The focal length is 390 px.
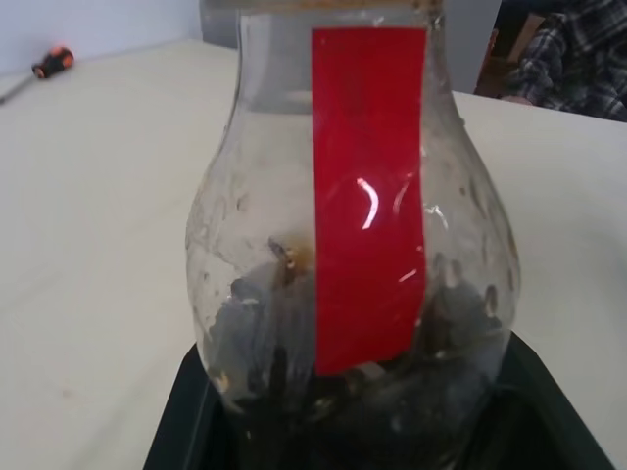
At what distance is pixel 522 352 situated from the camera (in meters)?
0.08

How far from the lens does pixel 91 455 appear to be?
0.15m

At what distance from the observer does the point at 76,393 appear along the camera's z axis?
0.560 ft

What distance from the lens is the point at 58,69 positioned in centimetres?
53.1

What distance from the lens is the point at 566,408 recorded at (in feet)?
0.22

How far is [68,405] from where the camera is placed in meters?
0.17

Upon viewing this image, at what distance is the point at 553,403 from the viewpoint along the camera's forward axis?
0.07 m
